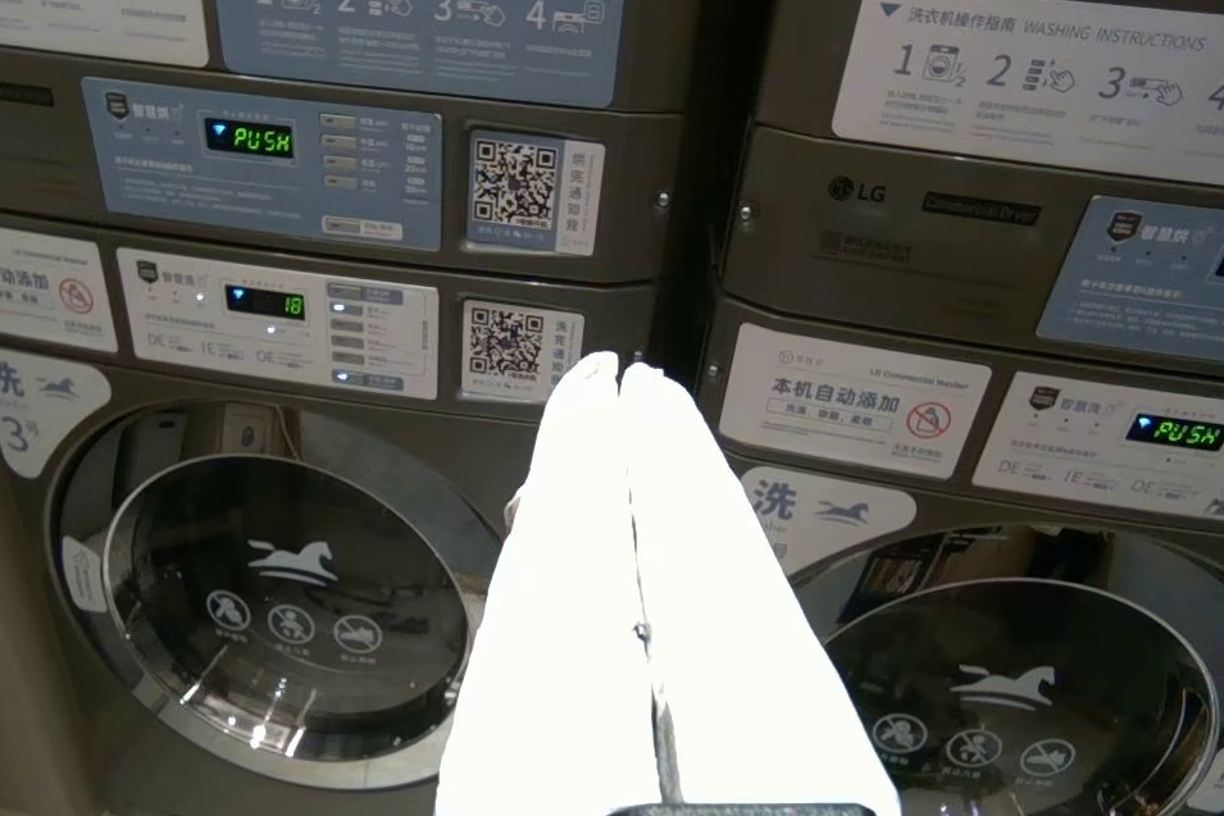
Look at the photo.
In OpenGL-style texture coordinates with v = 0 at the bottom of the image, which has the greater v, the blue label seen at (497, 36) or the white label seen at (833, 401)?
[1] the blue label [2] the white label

[1] the blue label

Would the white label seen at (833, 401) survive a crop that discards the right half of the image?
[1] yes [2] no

[2] no

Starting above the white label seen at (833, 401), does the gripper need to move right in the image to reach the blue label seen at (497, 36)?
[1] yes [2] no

[2] no

